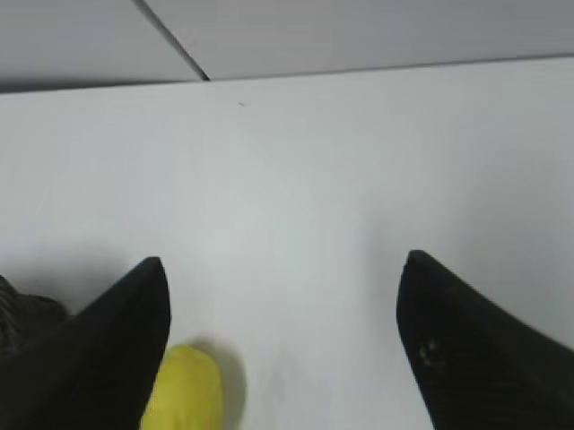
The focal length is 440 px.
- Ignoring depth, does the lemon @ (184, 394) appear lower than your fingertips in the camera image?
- yes
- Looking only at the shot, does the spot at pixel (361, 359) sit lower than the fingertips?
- yes
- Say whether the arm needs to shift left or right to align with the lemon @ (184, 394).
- left
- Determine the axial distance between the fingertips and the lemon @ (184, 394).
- 11.2 centimeters
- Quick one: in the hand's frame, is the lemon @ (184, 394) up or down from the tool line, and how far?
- down 16.2 centimeters
